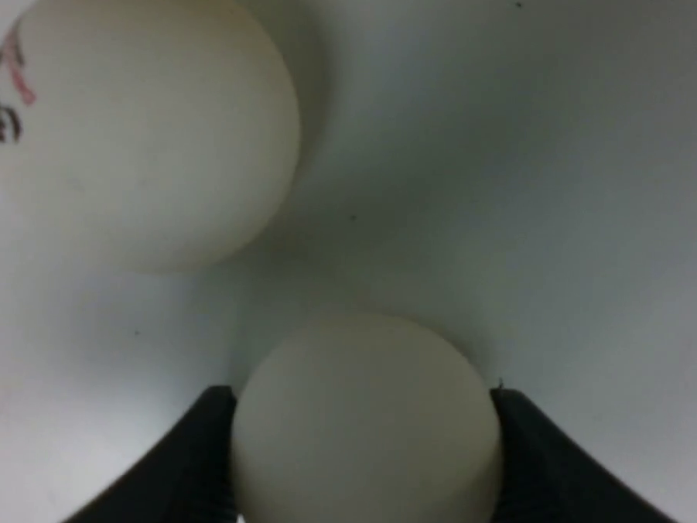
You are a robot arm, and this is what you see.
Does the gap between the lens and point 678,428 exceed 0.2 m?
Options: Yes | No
No
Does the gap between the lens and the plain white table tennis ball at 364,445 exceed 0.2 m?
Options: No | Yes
No
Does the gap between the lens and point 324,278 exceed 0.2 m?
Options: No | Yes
No
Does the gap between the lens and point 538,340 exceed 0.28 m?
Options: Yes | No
No
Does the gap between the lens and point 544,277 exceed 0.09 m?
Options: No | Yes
Yes
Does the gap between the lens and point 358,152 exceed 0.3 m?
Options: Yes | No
No
